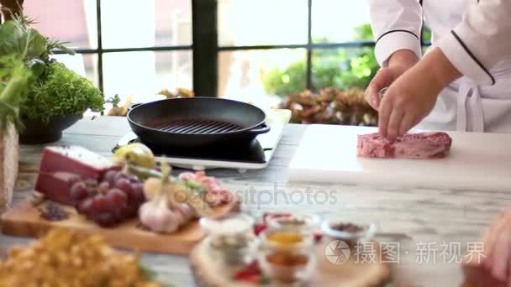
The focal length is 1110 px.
### Between the bunch of red grapes at [108, 198] and the raw beef steak at [404, 146], which is at greater depth?
The raw beef steak

### Can you tell if the block of cheese at [69, 170] is closer to the camera than the induction cooktop at [223, 151]? Return a boolean.
True

### Find the depth of the glass spice bowl at [287, 265].
1.51 m

### Tell me how far into the scene the surface at [473, 70] sits, measured from the camera.
2.08 m

### need distance the surface at [458, 35] to the raw beef steak at [404, 146]
0.23 m

### distance from camera to the surface at [485, 198]?
1.92 m

### Give the depth of the surface at [217, 113] relative to the camera.
2.19 m

### Find the distance between the surface at [458, 35] and the camera.
2.07 m

